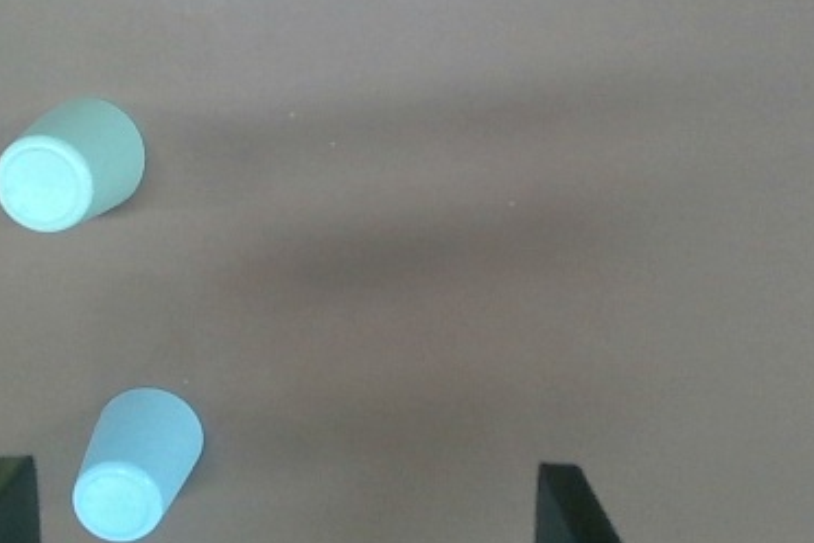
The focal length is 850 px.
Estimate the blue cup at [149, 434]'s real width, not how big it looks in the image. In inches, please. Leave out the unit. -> 2.6
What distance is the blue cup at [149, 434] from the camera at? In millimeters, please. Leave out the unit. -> 555
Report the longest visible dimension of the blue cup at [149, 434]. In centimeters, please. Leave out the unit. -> 10.2
